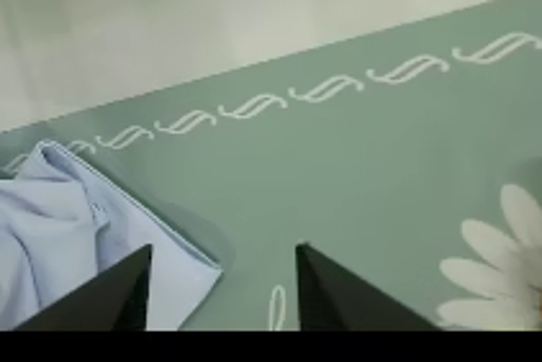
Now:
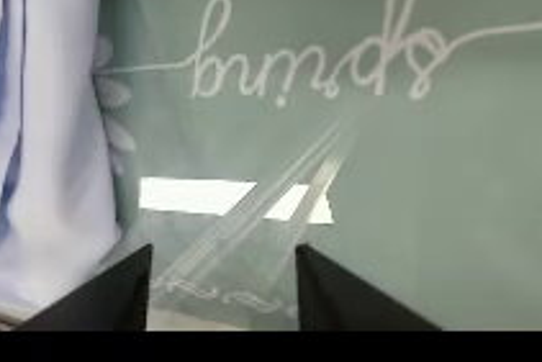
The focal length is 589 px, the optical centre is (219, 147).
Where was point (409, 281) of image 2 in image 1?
out of view
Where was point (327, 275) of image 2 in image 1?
on the gripper
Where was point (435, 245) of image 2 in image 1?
out of view
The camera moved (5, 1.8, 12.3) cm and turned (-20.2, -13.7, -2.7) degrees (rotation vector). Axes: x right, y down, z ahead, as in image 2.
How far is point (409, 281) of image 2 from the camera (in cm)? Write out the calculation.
Same point in image 1: out of view, so can't triangulate
Estimated depth ≈ 22.8 cm
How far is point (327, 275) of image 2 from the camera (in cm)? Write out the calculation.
Same point in image 1: it moves with the camera, so can't triangulate
Estimated depth ≈ 16.7 cm
